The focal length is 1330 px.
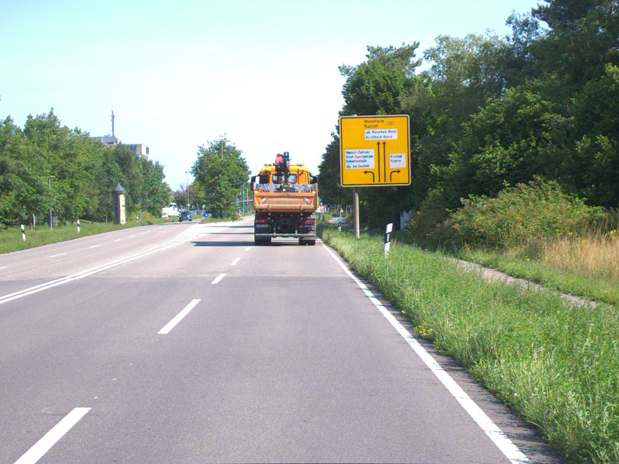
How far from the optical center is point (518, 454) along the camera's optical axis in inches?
331

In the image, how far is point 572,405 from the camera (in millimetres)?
9014

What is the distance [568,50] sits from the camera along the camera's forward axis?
5391cm

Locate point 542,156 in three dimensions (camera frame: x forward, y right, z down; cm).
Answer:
(4935, 867, -280)

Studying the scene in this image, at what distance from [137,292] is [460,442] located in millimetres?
15758

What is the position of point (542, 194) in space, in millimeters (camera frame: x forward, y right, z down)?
(43965, 7719, -1247)

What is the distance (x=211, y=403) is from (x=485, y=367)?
2.83 meters

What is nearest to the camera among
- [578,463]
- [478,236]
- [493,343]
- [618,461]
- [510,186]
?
[618,461]

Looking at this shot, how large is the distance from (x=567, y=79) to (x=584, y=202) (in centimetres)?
850

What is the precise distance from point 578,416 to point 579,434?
164mm

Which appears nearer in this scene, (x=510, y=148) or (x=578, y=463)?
(x=578, y=463)

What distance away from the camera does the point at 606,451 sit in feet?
24.2

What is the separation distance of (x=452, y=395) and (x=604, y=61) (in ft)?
145

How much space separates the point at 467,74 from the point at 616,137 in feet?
98.6

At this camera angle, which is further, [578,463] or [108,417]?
[108,417]

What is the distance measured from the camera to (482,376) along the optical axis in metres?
12.1

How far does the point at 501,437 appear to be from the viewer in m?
9.00

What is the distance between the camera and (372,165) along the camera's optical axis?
2401 inches

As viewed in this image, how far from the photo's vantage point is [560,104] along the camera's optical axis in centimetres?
4910

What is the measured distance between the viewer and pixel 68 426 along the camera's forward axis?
9311 millimetres

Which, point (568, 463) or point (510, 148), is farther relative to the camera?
point (510, 148)

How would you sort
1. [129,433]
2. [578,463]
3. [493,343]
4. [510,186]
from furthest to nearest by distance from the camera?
[510,186]
[493,343]
[129,433]
[578,463]

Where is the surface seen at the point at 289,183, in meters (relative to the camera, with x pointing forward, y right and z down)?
(55.93, -0.84, -2.04)
